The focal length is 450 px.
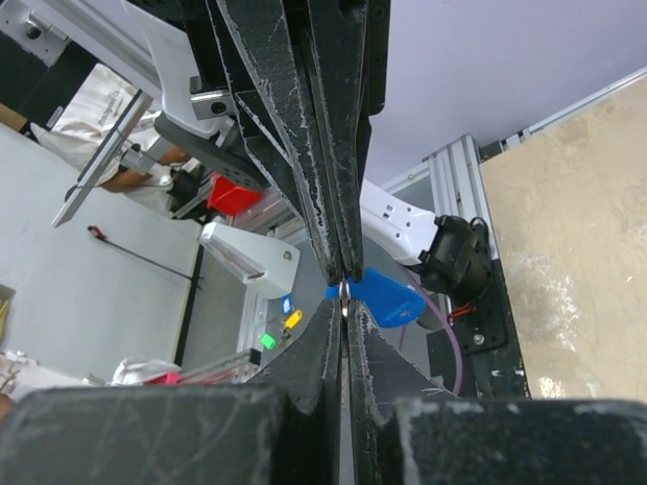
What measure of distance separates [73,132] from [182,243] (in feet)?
4.838

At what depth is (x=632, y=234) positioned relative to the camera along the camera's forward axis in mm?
524

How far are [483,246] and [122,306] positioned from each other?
8.141 ft

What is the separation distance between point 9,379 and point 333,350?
97.6cm

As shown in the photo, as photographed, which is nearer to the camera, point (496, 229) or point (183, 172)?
point (496, 229)

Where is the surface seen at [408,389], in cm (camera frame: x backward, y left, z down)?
(-7.7, -1.5, 2.6)

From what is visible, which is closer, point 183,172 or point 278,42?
point 278,42

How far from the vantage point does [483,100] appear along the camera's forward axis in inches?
29.24

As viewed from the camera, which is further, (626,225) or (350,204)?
(626,225)

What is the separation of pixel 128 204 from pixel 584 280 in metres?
2.887

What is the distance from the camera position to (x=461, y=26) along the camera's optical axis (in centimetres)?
64.6

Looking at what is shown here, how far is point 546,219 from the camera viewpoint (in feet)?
2.022

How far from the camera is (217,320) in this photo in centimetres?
269.2

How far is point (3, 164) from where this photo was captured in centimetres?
246.7

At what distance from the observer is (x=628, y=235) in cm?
52.8

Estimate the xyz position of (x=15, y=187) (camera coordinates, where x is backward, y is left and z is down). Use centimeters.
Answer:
(-247.3, 162.4, -29.0)

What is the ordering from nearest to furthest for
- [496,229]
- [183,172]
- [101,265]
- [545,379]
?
[545,379] < [496,229] < [183,172] < [101,265]

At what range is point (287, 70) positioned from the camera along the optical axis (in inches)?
5.14

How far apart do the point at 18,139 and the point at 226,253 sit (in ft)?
7.611

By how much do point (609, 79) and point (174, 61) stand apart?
667 millimetres

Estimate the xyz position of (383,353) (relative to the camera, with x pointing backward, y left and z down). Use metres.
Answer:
(-0.096, -0.013, 0.024)

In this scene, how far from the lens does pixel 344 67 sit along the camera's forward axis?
5.18 inches

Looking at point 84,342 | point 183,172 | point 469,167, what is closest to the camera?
point 469,167
